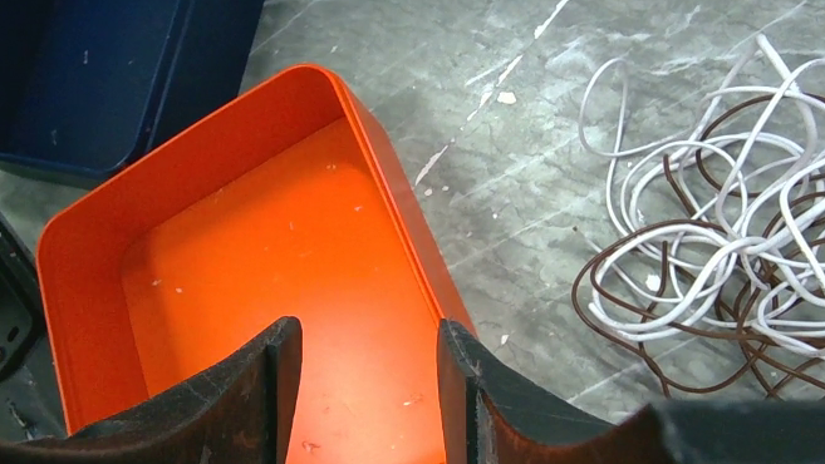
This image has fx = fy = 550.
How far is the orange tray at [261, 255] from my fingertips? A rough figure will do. 16 centimetres.
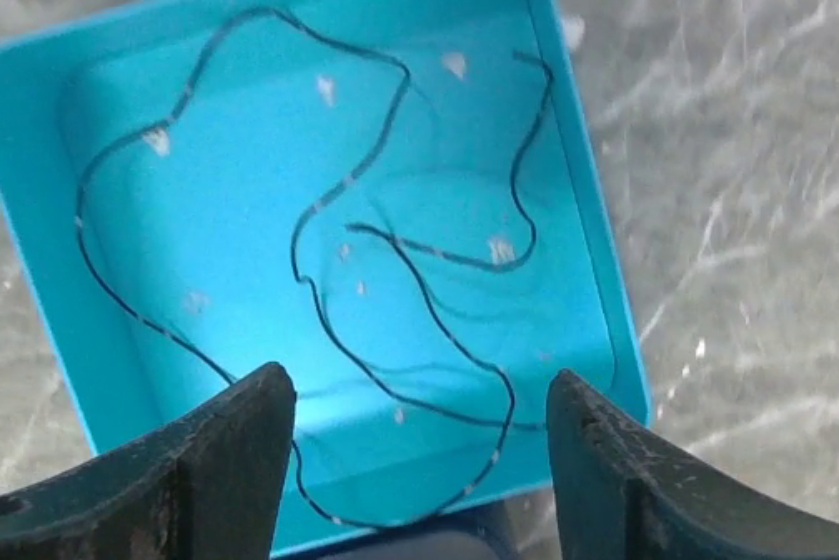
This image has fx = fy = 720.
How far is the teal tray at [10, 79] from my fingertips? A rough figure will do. 18 centimetres.
